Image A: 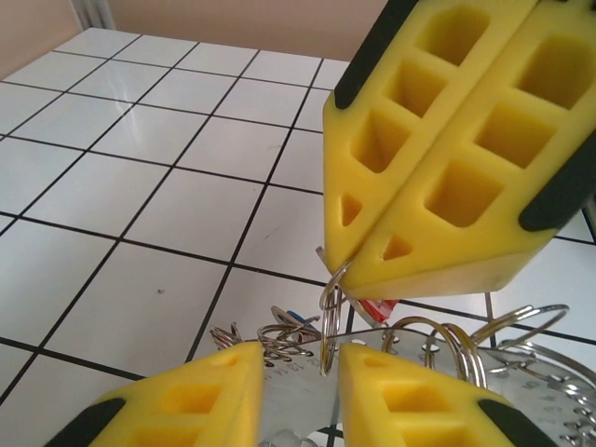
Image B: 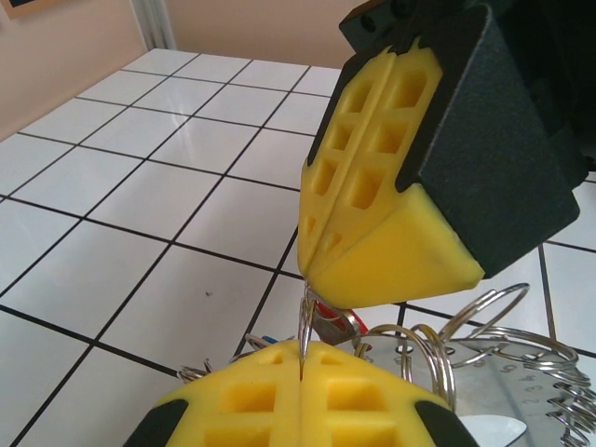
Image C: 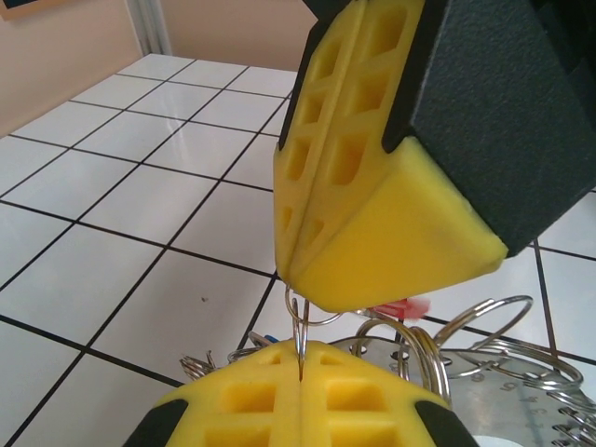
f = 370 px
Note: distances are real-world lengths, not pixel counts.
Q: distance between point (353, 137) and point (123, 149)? My estimate is 42 centimetres.
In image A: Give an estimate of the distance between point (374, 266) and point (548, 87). Looks like 5 centimetres.
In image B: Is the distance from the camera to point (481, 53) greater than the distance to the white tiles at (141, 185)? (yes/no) no
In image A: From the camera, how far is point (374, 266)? Depth: 7 centimetres.
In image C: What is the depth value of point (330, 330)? I'd say 26 centimetres.
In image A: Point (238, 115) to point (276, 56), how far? Best guess: 17 centimetres.
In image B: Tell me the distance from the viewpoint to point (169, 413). Depth: 6 centimetres.
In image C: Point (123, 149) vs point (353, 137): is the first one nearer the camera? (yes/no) no
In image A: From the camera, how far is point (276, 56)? I'd say 55 centimetres.
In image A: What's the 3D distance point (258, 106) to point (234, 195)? roughly 16 centimetres
